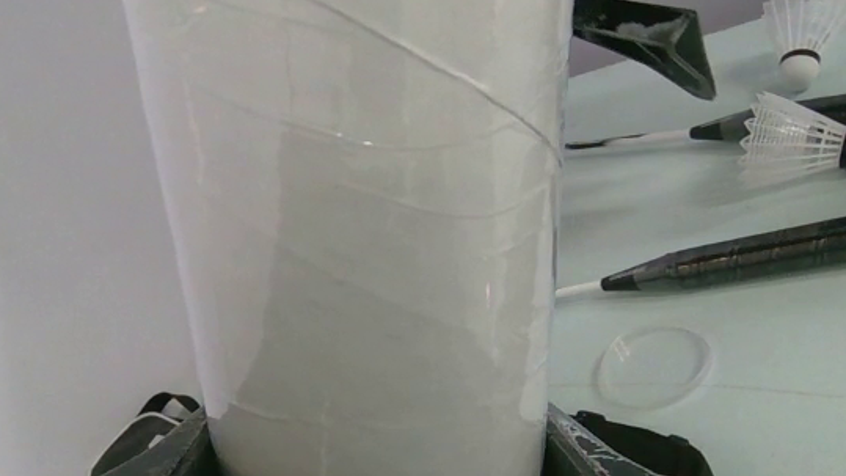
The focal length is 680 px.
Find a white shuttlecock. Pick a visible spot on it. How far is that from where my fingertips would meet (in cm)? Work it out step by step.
Where the fingertips would meet: pixel (390, 412), depth ≈ 14.9 cm
White shuttlecock: pixel (805, 11), depth ≈ 49.6 cm
Forward = object depth - fingertip depth = 49.6 - 14.9 = 34.7 cm
Right of the fingertips ≈ 30.3 cm
Down from the fingertips ≈ -25.5 cm
Straight-line distance = sqrt(forward^2 + right^2 + down^2) = sqrt(34.7^2 + 30.3^2 + (-25.5)^2) = 52.7 cm
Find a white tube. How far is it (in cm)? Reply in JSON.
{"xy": [353, 74], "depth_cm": 7.6}
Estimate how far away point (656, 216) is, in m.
0.50
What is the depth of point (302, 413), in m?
0.10
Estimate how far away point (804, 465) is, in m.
0.31
